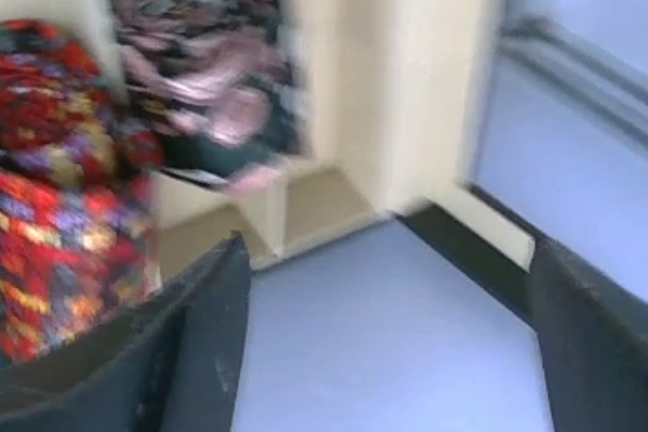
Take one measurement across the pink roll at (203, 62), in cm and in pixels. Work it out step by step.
Real span ≈ 5.9 cm
Edge pixels: (125, 76), (293, 47)
Apparent span = √((293 - 125)² + (76 - 47)²) = 170 px
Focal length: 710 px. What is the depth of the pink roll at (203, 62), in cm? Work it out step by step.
Distance = focal length · real span / apparent span = 710 · 5.9 / 170 = 24.6 cm
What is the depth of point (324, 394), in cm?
32.6
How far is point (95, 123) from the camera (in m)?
0.225
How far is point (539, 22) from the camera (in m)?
0.461
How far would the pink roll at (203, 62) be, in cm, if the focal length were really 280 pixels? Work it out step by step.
Distance = focal length · real span / apparent span = 280 · 5.9 / 170 = 9.7 cm
